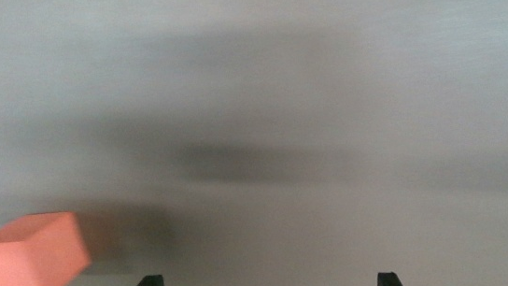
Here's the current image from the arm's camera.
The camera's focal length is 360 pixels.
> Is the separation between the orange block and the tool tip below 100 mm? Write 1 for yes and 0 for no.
0
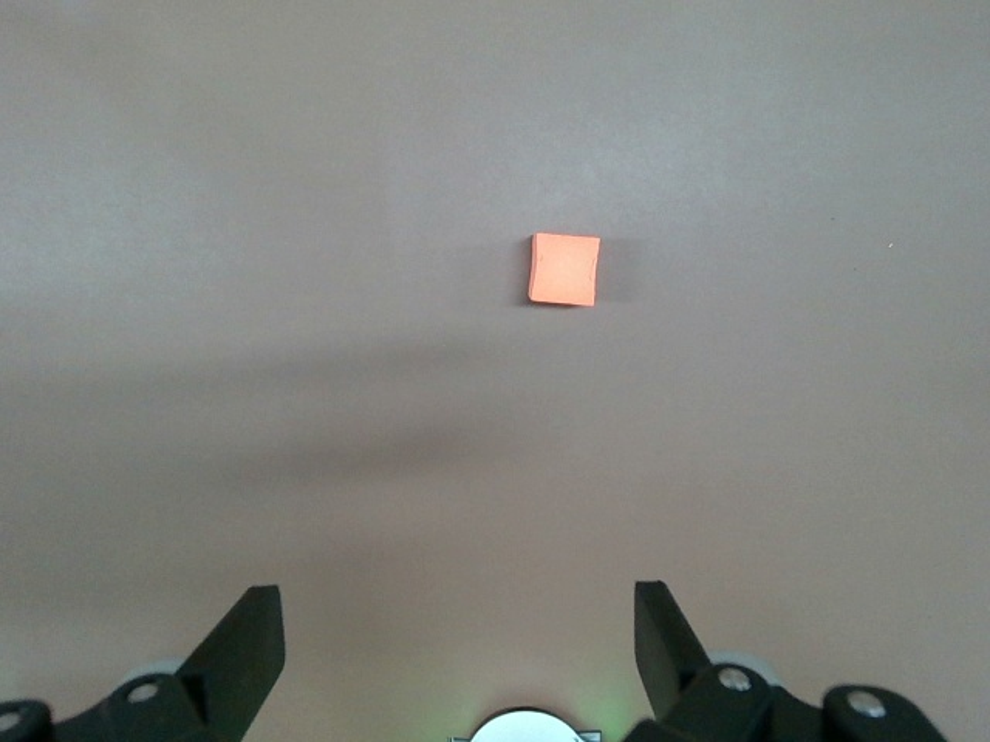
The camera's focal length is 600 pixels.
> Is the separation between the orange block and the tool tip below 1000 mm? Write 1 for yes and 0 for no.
1
